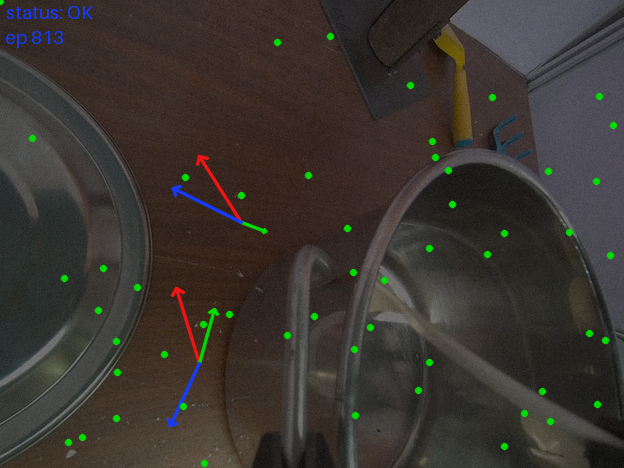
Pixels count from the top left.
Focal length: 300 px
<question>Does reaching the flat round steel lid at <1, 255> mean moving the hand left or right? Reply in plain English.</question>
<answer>For the flat round steel lid at <1, 255>, it's left.</answer>
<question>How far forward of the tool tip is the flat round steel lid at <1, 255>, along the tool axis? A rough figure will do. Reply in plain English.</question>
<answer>The flat round steel lid at <1, 255>: 107 mm.</answer>
